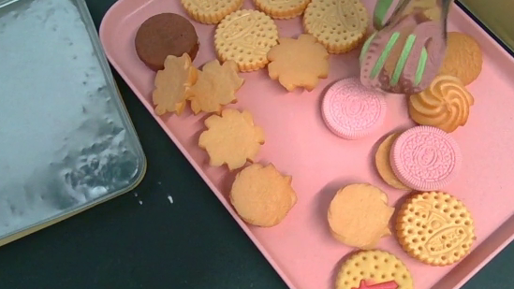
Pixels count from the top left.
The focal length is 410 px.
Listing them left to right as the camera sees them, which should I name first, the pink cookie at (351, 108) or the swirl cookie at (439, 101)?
the pink cookie
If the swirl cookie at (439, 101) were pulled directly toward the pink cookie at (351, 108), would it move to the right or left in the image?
left
